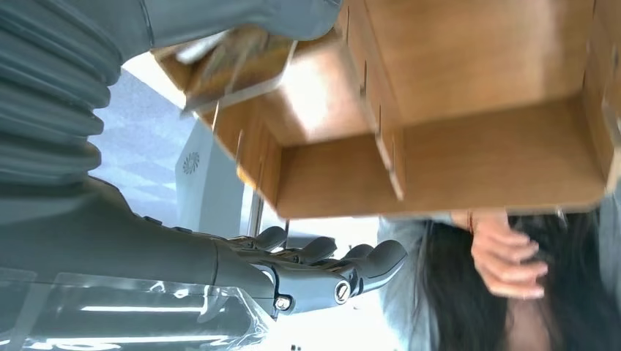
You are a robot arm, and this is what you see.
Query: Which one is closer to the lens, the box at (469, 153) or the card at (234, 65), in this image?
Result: That's the card.
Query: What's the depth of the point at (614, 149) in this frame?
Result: That's 13.3 cm.
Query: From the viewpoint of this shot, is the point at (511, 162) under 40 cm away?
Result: Yes.
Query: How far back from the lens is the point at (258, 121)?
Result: 22.6 cm from the camera.
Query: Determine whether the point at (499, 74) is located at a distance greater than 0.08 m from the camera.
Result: Yes.
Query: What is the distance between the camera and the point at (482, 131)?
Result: The point at (482, 131) sits about 18.1 cm away.
